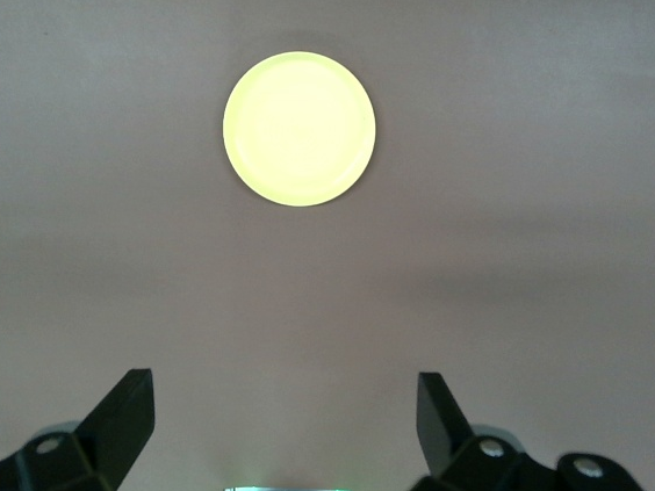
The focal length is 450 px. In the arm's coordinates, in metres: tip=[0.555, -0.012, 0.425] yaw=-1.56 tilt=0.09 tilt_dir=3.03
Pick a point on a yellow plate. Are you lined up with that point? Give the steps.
Yellow plate: pixel (300, 124)
Going straight down, the gripper lands at: (311, 199)
Error right in the image ≈ -0.014 m
Error up in the image ≈ 0.093 m
Image right, in the arm's axes = (cos(yaw), sin(yaw)) = (cos(-1.56), sin(-1.56)) = (0.011, -1.000)
Image up, in the arm's axes = (-sin(yaw), cos(yaw)) = (1.000, 0.011)
Move = error right · image right + error up · image up = -0.014 · (0.011, -1.000) + 0.093 · (1.000, 0.011) = (0.093, 0.015) m
Goal = tip + move = (0.555, -0.012) + (0.093, 0.015) = (0.648, 0.003) m
Length of the move = √(0.093² + 0.015²) = 0.094 m
Lined up (within 0.02 m)? 0.094 ≥ 0.02, so no
